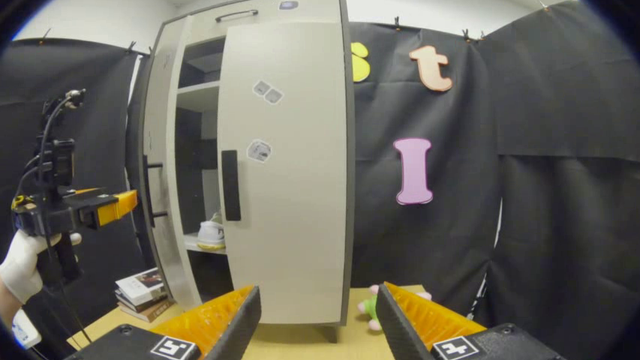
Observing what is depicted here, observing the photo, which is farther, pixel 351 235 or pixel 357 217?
pixel 357 217

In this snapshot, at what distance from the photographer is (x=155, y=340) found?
0.187ft

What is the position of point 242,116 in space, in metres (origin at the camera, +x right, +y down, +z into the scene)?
(-0.146, -0.140, 0.430)

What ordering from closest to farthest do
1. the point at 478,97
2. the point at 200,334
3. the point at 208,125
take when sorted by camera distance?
1. the point at 200,334
2. the point at 208,125
3. the point at 478,97

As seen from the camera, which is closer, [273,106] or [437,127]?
[273,106]

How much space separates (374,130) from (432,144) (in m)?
0.263

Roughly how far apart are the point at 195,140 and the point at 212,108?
137mm

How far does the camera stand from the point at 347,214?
47.5 cm

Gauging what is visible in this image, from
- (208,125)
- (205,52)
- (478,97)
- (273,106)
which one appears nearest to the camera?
(273,106)

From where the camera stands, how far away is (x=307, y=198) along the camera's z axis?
18.13 inches

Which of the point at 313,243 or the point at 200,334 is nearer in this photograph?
the point at 200,334

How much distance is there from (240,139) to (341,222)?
0.885 ft

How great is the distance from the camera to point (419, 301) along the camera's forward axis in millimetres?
110

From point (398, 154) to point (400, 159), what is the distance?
2.3cm

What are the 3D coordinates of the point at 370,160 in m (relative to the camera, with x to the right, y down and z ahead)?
(0.209, -0.092, 0.985)

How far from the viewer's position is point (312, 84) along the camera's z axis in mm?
437

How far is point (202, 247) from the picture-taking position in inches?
19.73

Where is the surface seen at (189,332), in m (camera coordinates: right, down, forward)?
(-0.060, 0.078, 0.076)

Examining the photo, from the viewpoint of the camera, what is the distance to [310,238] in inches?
18.55

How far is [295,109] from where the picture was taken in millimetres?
438

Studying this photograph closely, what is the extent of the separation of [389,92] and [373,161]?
358 millimetres

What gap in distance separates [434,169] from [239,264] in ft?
2.823

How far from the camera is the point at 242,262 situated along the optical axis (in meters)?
0.465
